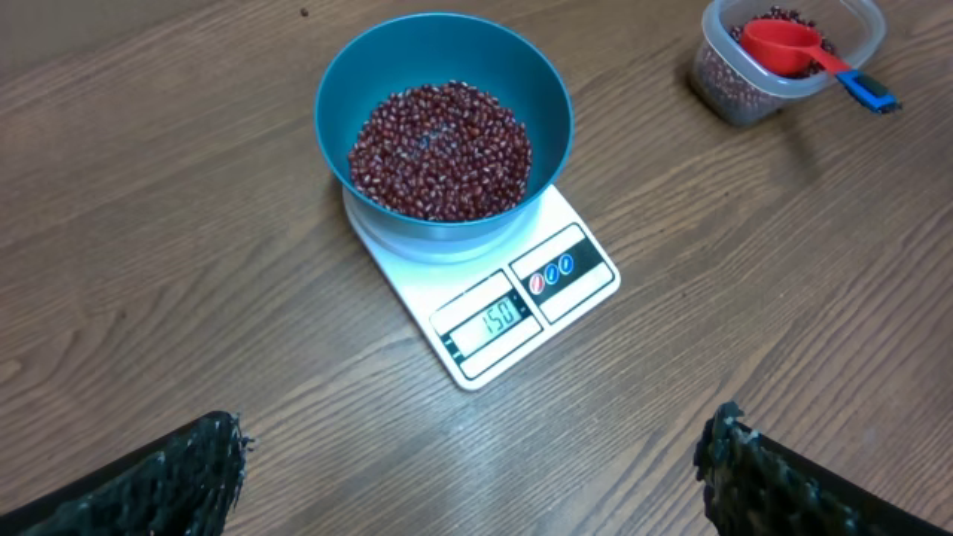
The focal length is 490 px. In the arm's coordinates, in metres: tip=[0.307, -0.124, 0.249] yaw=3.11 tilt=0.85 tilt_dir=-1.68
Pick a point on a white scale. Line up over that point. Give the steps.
White scale: pixel (495, 291)
Spot straight below the gripper: (441, 462)
Gap right in the picture ~ 0.034 m
Gap up in the picture ~ 0.117 m
Picture right, in the arm's axes = (cos(yaw), sin(yaw)) = (cos(3.11), sin(3.11)) = (-1.000, 0.032)
Picture up, in the arm's axes = (-sin(yaw), cos(yaw)) = (-0.032, -1.000)
Move = gap right * picture right + gap up * picture up = 0.034 * (-1.000, 0.032) + 0.117 * (-0.032, -1.000) = (-0.038, -0.116) m
New position = tip + move = (0.307, -0.124) + (-0.038, -0.116) = (0.269, -0.240) m
Length of the move = sqrt((-0.038)**2 + (-0.116)**2) = 0.122 m
Lined up to begin with (within 0.02 m)? 0.122 >= 0.02, so no
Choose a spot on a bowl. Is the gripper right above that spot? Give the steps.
Bowl: pixel (422, 49)
Spot straight below the gripper: (441, 462)
Gap right in the picture ~ -0.027 m
Gap up in the picture ~ 0.281 m
Picture right, in the arm's axes = (cos(yaw), sin(yaw)) = (cos(3.11), sin(3.11)) = (-1.000, 0.032)
Picture up, in the arm's axes = (-sin(yaw), cos(yaw)) = (-0.032, -1.000)
Move = gap right * picture right + gap up * picture up = -0.027 * (-1.000, 0.032) + 0.281 * (-0.032, -1.000) = (0.018, -0.282) m
New position = tip + move = (0.307, -0.124) + (0.018, -0.282) = (0.325, -0.406) m
Length of the move = sqrt(0.018**2 + (-0.282)**2) = 0.283 m
Lined up (within 0.02 m)? 0.283 >= 0.02, so no
